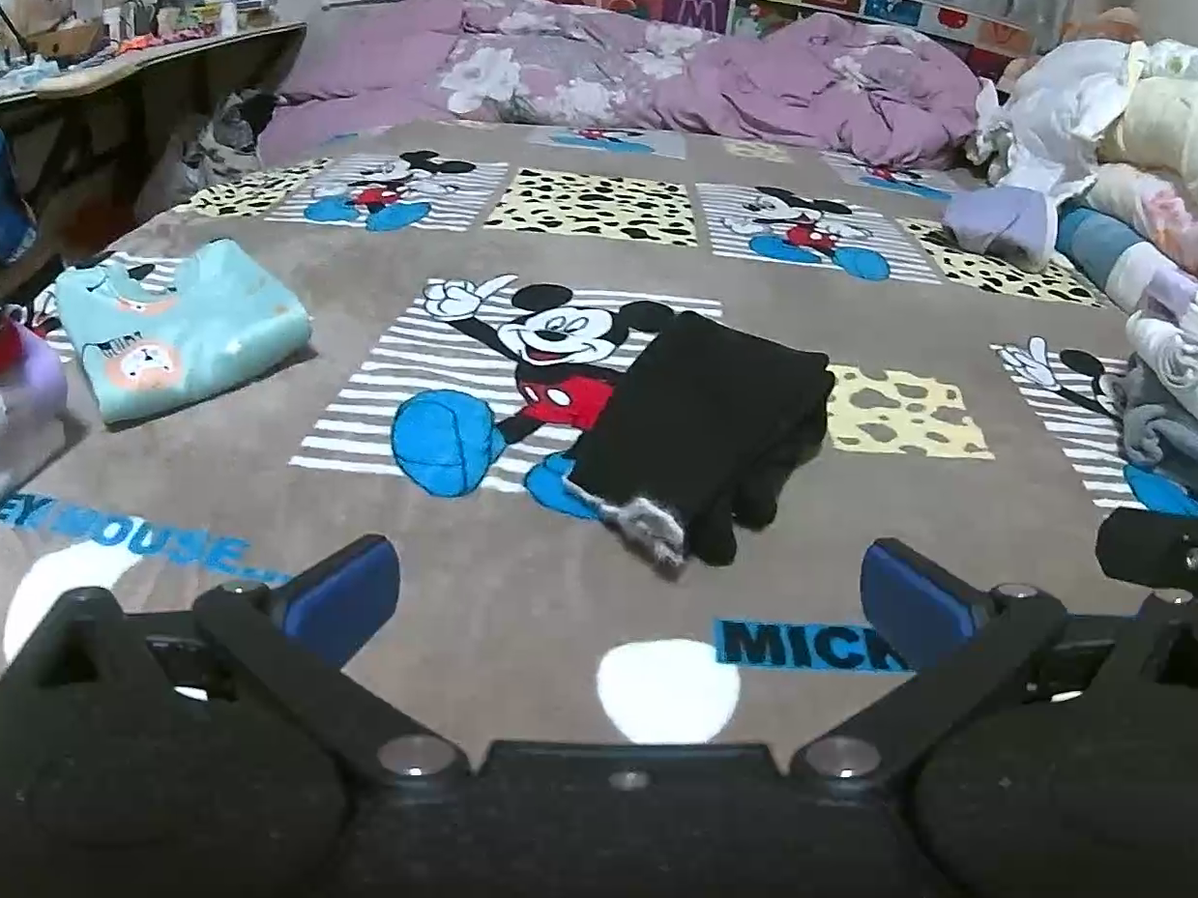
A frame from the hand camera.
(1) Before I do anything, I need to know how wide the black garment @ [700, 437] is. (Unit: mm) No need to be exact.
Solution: 123 millimetres.
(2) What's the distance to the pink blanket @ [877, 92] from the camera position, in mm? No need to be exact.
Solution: 1459 millimetres.
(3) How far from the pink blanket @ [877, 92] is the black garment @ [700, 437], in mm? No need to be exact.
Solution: 1345 millimetres.
